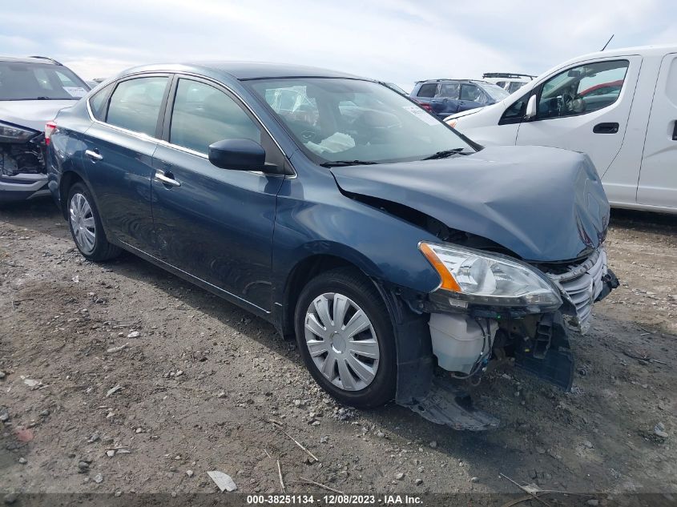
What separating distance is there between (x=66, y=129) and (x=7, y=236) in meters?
1.62

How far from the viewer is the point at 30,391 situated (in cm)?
287

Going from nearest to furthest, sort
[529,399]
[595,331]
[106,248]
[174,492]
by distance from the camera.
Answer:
[174,492], [529,399], [595,331], [106,248]

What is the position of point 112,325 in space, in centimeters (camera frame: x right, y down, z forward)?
(-153, 49, 362)

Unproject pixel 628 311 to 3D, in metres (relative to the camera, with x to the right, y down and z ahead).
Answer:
(2.12, 0.42, 3.89)

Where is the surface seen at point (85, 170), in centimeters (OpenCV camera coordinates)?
(-204, -67, 430)

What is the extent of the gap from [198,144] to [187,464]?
193 cm

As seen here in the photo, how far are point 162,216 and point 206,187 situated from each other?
0.55 metres

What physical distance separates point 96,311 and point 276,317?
5.27 feet

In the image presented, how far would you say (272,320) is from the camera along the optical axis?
3.03m

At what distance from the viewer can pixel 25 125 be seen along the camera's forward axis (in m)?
6.04

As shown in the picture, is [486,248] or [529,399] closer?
[486,248]

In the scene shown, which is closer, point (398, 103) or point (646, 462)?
point (646, 462)

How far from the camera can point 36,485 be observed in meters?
2.23

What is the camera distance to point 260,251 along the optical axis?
294cm

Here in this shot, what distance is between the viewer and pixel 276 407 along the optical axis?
2783 millimetres

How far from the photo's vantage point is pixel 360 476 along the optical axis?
2.32 m

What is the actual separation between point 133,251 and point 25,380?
4.43 ft

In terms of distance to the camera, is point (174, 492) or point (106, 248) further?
point (106, 248)

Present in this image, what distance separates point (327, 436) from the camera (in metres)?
2.57

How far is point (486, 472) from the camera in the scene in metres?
2.35

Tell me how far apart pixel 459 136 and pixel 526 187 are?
4.33 feet

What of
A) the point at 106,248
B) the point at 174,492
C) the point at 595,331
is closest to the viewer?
the point at 174,492
